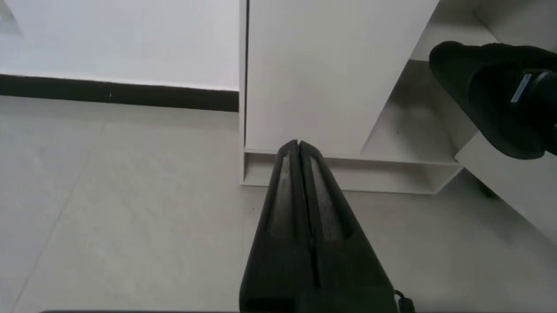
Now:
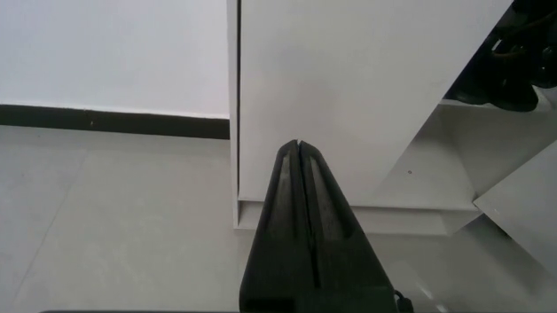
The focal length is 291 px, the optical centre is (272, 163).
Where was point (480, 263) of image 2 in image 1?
[462, 218]
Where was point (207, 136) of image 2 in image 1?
[215, 108]
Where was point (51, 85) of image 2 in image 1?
[76, 59]
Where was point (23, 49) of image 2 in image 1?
[54, 24]
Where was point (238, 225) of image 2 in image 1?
[244, 181]
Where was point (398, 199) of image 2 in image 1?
[386, 154]
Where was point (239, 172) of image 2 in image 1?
[248, 121]
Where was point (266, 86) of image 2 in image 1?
[272, 35]
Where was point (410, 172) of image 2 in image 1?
[397, 131]
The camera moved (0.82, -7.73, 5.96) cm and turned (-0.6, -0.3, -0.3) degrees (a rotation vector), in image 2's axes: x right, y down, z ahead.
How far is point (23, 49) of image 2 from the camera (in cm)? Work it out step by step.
In image 1: (54, 24)
Lens distortion: small
Corrected for the turn = (54, 24) rotated by (0.6, 0.3, 0.3) degrees = (56, 20)
Disparity in x = 56 − 23 = 33 px
Pixels from centre = 56 − 272 = -216 px
Depth = (focal length × move right − pixels from centre × move ahead) / disparity = (291 × 0.82 − (-216) × 5.96) / 33 = (238.62 − (-1287.36)) / 33 = 1525.98 / 33 = 46.2 cm
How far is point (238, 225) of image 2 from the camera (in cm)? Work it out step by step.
In image 1: (244, 181)
Lens distortion: small
Corrected for the turn = (244, 181) rotated by (0.6, 0.3, 0.3) degrees = (245, 178)
Disparity in y = 178 − 225 = -47 px
Pixels from centre = 178 − 163 = 15 px
Depth = (focal length × move down − pixels from centre × move ahead) / disparity = (291 × (-7.73) − 15 × 5.96) / (-47) = (-2249.43 − 89.4) / (-47) = -2338.83 / (-47) = 49.8 cm
